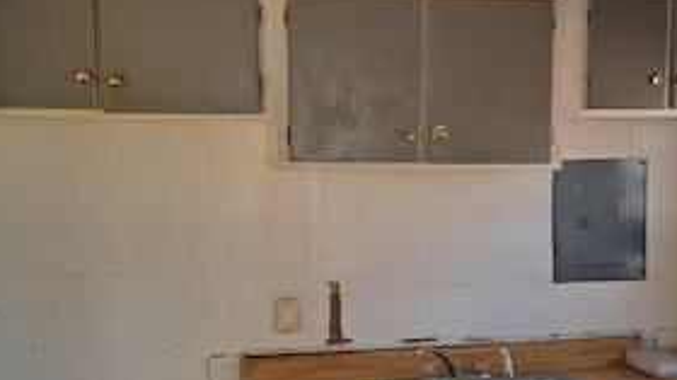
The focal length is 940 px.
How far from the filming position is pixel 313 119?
3237 millimetres

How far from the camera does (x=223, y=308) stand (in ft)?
11.5

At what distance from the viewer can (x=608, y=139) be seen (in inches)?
142

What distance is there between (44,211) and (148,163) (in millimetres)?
386

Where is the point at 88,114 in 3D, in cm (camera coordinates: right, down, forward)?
(-80, -24, 323)

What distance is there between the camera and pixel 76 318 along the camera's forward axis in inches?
137

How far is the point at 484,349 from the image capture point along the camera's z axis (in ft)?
11.7

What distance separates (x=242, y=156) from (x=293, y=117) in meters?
0.36

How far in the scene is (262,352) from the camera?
351 cm

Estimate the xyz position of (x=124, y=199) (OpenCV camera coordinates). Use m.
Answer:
(-0.74, 0.04, 3.49)

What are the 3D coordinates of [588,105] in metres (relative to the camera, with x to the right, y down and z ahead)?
(0.90, -0.31, 3.31)

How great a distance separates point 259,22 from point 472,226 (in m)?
1.10

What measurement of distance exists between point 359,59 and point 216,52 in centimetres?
47

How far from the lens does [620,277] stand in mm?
3646

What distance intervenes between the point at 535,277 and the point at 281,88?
48.5 inches

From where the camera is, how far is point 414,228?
3.57m

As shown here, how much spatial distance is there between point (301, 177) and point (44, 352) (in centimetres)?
108

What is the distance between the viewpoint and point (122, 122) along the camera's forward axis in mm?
3488
